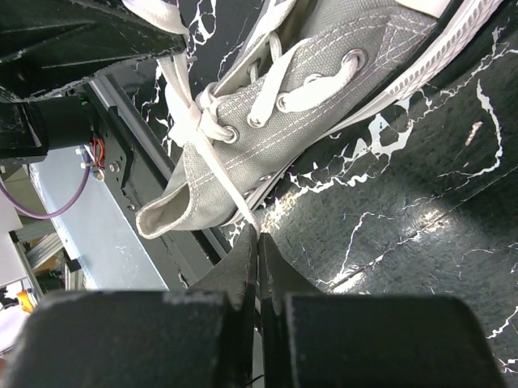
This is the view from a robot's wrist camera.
> How far is the shoe from the end effector fingertips?
(A) 4.7 centimeters
(B) 16.5 centimeters
(C) 30.9 centimeters
(D) 8.8 centimeters
D
